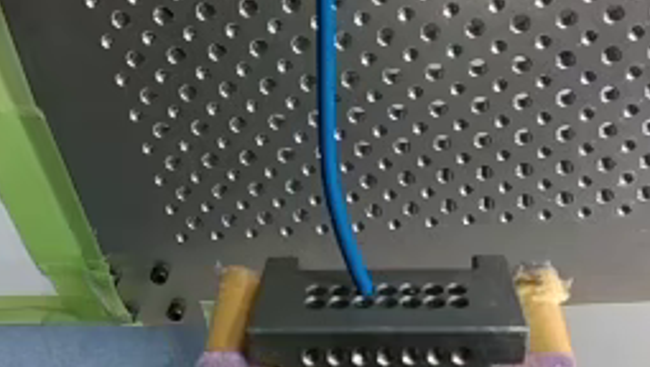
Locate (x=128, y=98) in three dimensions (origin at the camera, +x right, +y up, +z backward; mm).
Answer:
(-95, 42, -382)

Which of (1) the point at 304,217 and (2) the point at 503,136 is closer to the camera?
(2) the point at 503,136

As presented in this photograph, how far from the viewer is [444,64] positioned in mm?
351

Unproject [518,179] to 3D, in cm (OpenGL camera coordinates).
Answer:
(9.9, 0.2, -38.5)

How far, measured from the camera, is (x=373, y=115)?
0.371 m

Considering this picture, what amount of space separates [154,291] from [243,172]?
0.104m

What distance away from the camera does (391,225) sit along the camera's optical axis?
0.412 metres

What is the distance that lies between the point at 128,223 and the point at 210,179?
0.058m

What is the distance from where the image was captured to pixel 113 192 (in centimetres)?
41.8

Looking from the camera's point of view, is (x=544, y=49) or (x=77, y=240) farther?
(x=77, y=240)

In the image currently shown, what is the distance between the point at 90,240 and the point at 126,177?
52mm

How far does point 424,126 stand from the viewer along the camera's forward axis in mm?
375

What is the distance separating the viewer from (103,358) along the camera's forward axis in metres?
0.516

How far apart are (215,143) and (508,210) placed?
0.509 feet

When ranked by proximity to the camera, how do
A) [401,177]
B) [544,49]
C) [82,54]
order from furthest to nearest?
[401,177] → [82,54] → [544,49]

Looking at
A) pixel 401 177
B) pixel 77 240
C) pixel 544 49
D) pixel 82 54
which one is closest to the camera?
pixel 544 49

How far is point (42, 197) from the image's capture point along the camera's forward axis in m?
0.423

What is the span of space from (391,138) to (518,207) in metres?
0.078

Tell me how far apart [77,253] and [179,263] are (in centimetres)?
5.7

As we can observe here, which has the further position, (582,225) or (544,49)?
(582,225)

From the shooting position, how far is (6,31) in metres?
0.365

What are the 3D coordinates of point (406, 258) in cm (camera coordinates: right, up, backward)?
(4.5, -4.2, -42.3)

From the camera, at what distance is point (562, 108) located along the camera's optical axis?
358 millimetres
